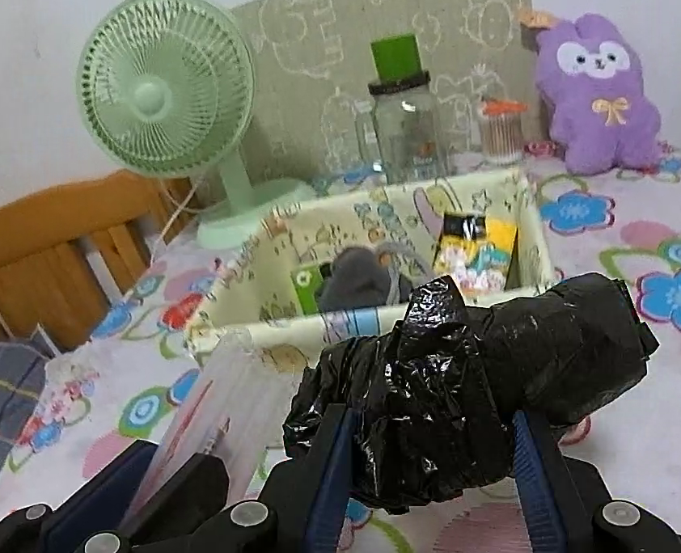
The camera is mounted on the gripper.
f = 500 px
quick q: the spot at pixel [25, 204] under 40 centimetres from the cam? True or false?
False.
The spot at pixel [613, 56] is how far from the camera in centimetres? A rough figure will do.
49 centimetres.
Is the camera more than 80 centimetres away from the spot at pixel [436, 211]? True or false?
False.
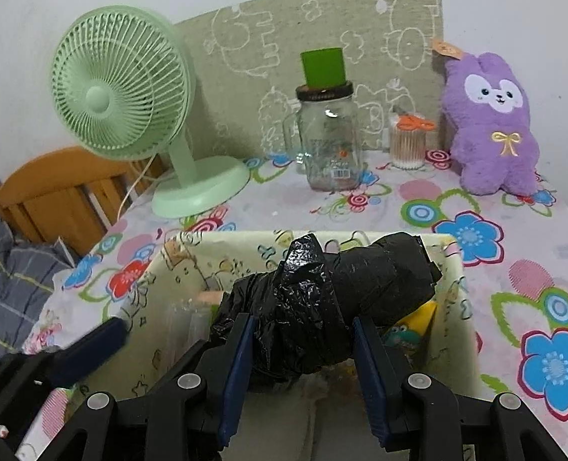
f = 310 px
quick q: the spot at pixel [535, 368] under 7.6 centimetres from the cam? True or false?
False.
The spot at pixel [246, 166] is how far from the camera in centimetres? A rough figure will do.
54 centimetres.
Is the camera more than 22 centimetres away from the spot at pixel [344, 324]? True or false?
False.
